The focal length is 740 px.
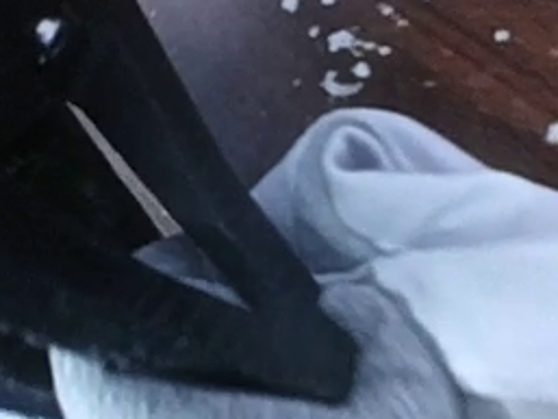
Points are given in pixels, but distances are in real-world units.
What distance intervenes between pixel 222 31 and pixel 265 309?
8.2 cm

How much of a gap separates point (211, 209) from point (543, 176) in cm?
4.7

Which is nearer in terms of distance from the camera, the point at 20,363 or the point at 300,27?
the point at 20,363

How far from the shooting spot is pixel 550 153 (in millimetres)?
100

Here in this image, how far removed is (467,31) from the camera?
0.109 m

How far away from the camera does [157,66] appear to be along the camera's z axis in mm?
102

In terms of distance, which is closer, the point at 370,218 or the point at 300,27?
the point at 370,218

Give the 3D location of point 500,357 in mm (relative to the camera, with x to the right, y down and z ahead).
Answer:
(27, 17, 84)

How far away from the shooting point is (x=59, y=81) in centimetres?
9.7

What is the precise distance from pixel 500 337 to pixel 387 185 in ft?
0.087

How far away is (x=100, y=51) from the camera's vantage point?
0.099m

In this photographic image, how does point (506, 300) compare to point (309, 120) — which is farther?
point (309, 120)

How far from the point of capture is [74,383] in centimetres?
8.8

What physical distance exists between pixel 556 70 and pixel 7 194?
0.244 feet

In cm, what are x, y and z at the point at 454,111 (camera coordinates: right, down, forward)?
(2.7, -1.5, 11.1)

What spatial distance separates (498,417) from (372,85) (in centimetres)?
6.2

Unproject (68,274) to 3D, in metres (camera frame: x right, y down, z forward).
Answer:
(-0.023, 0.007, 0.077)

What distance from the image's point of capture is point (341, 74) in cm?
12.8

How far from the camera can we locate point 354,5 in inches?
4.96

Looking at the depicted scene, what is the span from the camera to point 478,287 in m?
0.088

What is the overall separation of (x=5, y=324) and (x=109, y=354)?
1.3 centimetres
